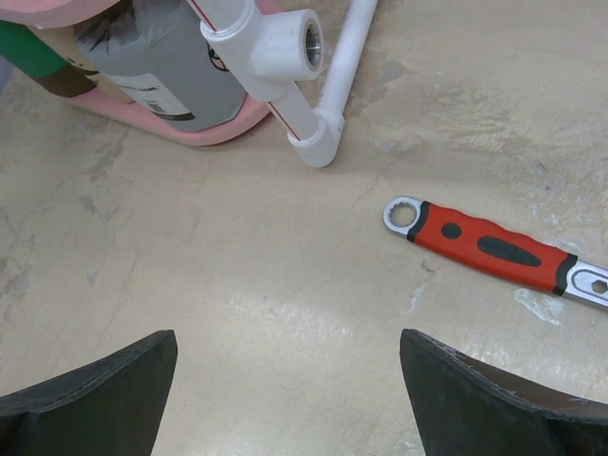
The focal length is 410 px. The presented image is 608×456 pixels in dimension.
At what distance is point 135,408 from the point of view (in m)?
0.103

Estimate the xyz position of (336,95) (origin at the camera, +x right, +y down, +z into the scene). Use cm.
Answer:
(2.8, -11.6, 36.5)

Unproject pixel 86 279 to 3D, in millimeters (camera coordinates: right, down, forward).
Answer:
(-235, 56, 436)

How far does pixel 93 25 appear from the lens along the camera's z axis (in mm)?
322

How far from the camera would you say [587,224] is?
0.951 feet

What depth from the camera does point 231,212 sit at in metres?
0.399

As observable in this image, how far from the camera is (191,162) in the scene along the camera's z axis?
438mm

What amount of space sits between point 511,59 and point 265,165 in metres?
0.233

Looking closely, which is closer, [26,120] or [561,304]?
[561,304]

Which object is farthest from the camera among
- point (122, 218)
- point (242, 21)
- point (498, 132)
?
point (122, 218)

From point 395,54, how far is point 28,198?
1.565ft

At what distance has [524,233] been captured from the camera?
302mm

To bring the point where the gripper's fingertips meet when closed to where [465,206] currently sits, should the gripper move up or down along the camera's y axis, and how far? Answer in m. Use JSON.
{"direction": "up", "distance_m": 0.054}

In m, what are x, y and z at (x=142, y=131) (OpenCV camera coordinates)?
(-0.192, -0.114, 0.482)

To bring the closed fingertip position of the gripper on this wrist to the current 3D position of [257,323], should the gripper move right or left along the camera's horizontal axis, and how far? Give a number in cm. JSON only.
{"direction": "left", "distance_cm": 3.3}

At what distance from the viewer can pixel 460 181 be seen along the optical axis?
0.331 metres

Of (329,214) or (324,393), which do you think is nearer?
(324,393)

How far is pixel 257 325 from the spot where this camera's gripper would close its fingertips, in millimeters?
212

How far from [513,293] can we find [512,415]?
0.801 feet

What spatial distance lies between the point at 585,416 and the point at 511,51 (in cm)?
36.5

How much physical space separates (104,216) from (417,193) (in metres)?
0.341

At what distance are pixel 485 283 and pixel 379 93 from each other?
0.195 meters

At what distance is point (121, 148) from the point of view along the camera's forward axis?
485mm

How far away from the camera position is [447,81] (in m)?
0.364

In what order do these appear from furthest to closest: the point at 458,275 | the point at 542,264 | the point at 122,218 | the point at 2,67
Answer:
1. the point at 2,67
2. the point at 122,218
3. the point at 458,275
4. the point at 542,264

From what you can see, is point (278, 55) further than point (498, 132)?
No

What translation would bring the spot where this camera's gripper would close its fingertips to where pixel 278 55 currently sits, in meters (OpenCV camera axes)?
(-0.007, -0.133, 0.083)
